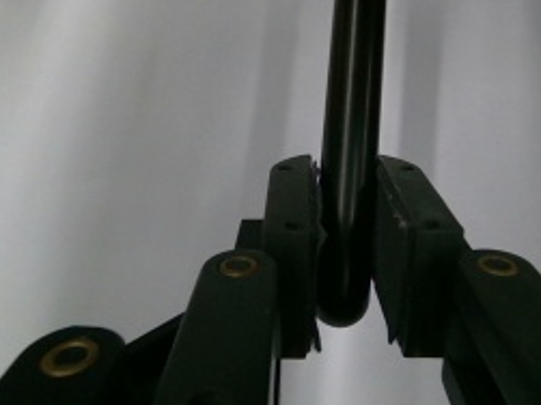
* **the spot at pixel (x=464, y=16) observed depth (millimetres):** 180
* **the spot at pixel (x=326, y=44) observed depth (millimetres):** 178
* **the spot at pixel (x=304, y=380) observed depth (millimetres):** 146
* **the spot at pixel (x=511, y=145) observed depth (millimetres):** 164
* **the spot at pixel (x=233, y=48) observed depth (millimetres):** 179
